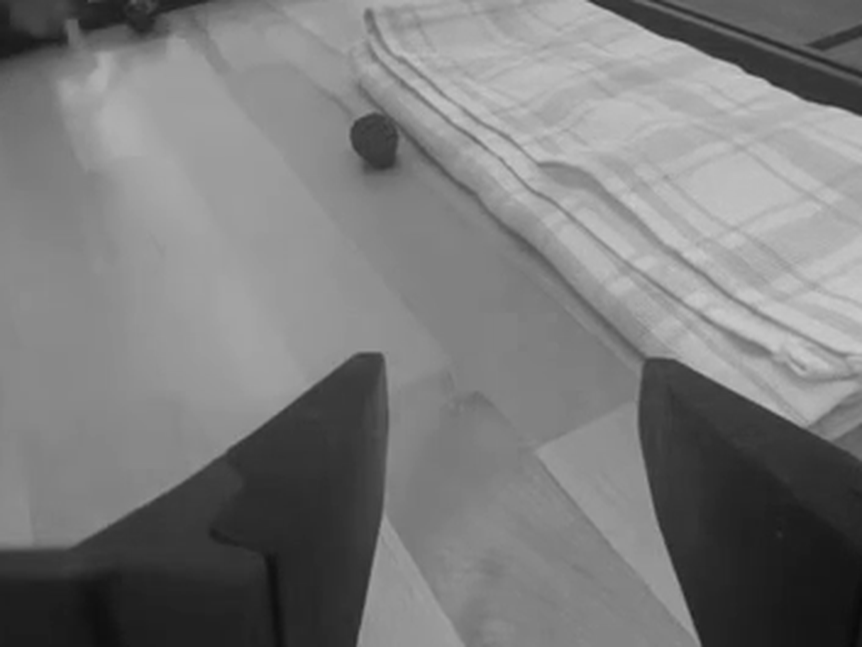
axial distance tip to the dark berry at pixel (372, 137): 29.4 cm.
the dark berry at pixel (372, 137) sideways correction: Left: 4.1 cm.
